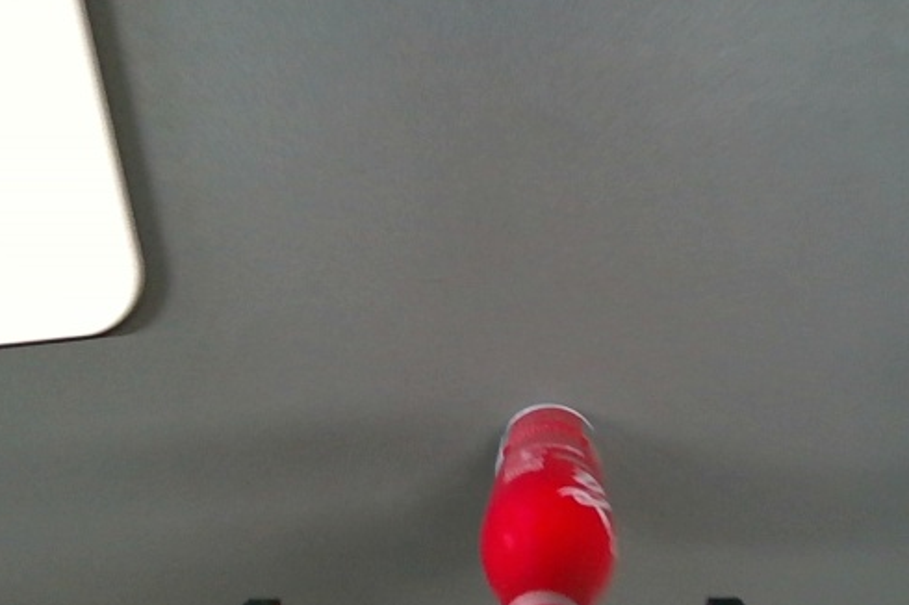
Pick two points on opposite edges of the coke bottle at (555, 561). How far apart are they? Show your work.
True size ~ 4.4 cm
Endpoints: (481, 561), (614, 561)
Apparent size = 614 - 481 = 133 px
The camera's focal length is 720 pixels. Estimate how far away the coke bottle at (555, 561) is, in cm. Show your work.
Distance = focal length * true size / apparent size = 720 * 4.4 / 133 = 23.8 cm
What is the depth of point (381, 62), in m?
0.325
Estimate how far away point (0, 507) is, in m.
0.372
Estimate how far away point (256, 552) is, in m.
0.377
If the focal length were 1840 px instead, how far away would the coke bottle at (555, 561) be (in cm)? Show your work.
Distance = focal length * true size / apparent size = 1840 * 4.4 / 133 = 60.9 cm
